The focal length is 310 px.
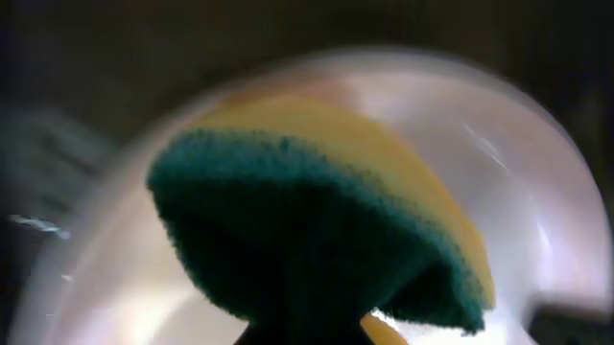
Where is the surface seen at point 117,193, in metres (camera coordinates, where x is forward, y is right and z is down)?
(0.093, -0.057, 0.006)

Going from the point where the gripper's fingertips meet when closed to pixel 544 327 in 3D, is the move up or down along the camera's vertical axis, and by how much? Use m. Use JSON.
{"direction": "down", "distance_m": 0.033}

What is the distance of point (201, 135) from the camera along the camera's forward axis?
88mm

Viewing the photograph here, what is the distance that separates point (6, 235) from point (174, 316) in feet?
0.17

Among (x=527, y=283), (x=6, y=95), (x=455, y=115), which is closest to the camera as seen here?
(x=6, y=95)

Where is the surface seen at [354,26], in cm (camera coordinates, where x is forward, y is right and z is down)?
(9.8, 1.4, -4.7)

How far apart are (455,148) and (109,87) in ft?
0.38

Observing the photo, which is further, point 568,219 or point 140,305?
point 568,219

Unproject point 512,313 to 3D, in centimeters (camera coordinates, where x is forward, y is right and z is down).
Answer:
(13.6, 9.0, 6.2)

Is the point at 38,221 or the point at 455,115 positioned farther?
the point at 455,115

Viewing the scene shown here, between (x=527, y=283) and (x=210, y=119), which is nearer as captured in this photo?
(x=210, y=119)

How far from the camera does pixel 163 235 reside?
98 mm

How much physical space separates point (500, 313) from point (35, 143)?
18.2cm

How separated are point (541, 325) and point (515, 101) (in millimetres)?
99

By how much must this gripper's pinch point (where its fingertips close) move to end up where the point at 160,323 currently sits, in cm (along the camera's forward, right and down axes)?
(0.8, -4.9, 1.7)

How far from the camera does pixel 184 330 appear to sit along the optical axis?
0.10 meters

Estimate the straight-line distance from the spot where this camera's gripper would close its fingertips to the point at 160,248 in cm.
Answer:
4.8

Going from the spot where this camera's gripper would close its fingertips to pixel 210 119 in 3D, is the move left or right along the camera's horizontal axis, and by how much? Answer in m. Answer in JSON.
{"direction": "left", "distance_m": 0.028}

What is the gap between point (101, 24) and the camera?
83 millimetres

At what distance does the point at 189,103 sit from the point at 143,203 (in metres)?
0.03

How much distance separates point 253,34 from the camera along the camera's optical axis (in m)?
0.09

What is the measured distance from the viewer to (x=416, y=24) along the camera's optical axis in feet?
0.34

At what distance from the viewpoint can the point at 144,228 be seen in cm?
9.7

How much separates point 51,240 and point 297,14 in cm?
9.9

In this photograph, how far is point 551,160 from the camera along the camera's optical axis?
125 millimetres

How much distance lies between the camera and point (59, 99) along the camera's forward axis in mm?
85

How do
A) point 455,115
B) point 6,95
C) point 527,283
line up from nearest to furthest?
point 6,95
point 455,115
point 527,283
